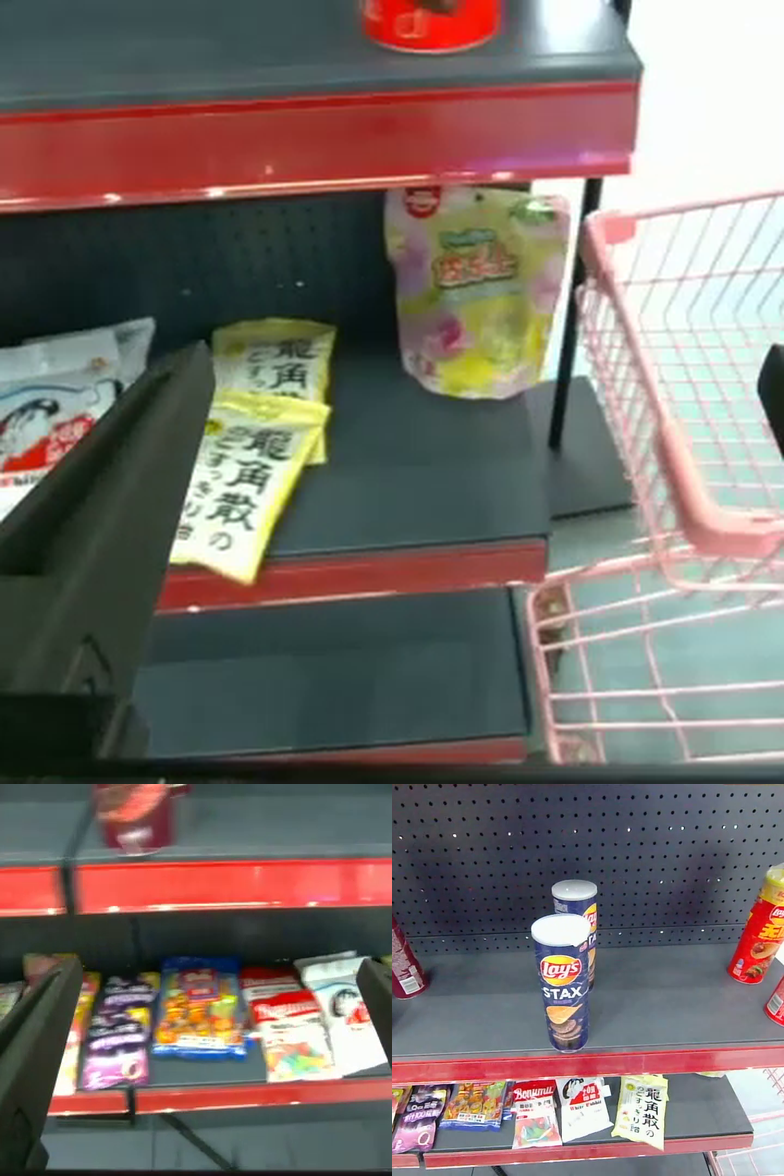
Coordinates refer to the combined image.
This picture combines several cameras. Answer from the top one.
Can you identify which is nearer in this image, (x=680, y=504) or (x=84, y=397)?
(x=680, y=504)

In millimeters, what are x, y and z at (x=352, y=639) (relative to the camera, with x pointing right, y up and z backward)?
(-54, -336, -973)

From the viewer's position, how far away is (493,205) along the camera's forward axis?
0.64 metres

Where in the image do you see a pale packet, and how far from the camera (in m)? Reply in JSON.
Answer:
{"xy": [478, 284], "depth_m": 0.660}

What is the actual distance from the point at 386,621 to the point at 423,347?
0.46m

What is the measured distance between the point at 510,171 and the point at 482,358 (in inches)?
15.03

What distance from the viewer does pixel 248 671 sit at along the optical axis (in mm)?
957

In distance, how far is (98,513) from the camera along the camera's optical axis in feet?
0.29

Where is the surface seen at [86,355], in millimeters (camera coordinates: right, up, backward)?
(-304, 36, -726)

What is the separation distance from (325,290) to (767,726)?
81.4 centimetres

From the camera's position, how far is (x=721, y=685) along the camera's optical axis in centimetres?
97.2

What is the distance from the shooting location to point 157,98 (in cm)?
30.0

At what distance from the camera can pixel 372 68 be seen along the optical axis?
29.9 centimetres

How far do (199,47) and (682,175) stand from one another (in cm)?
191.2

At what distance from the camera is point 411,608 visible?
99.3 centimetres

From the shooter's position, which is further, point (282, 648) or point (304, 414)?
point (282, 648)

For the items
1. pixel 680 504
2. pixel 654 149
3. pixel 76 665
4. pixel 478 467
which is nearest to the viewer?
pixel 76 665

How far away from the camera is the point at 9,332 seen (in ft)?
2.68
